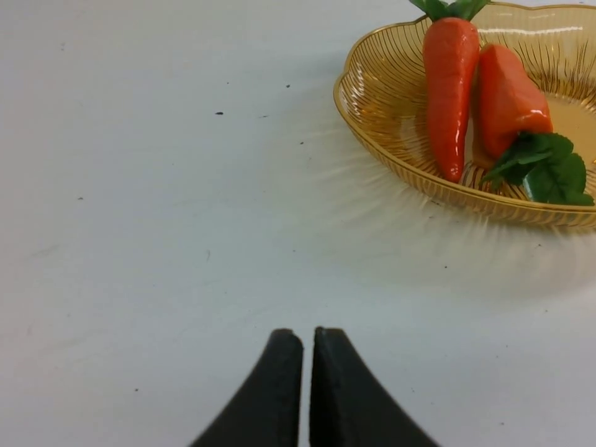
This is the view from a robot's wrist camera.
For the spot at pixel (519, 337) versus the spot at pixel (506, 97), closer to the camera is the spot at pixel (519, 337).
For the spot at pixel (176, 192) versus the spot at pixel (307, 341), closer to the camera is the spot at pixel (307, 341).
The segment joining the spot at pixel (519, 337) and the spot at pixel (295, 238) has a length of 12.8 centimeters.
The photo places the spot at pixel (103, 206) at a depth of 34.6 centimeters.
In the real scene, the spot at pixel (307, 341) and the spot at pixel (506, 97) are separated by 27.5 centimeters, point to point.
